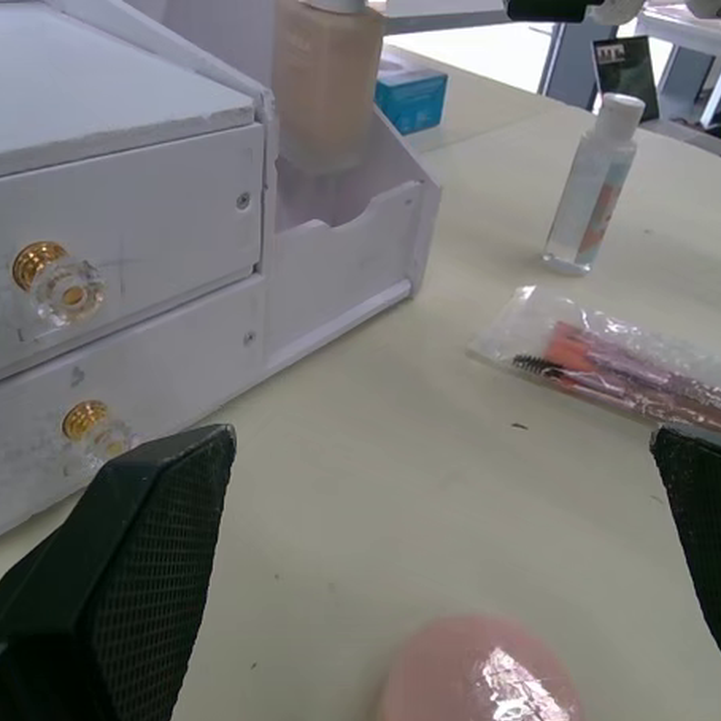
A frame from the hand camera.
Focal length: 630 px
Direction check: does moving the pink sponge to the bottle mean going left or right in the image? Return JSON.
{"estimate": "right"}
Is the bottle narrow enough for the jaws at an opening of 1 centimetre? Return JSON.
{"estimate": false}
Which way must the bottle move to reach the gold knob, left or right? Return JSON.
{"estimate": "left"}
With the camera as the reference point, is the bottle closer or farther than the gold knob? Return JSON.
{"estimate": "farther"}
i need to know: does the bottle go farther from the camera or closer to the camera when it's moved to the pink sponge? Return JSON.
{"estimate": "closer"}
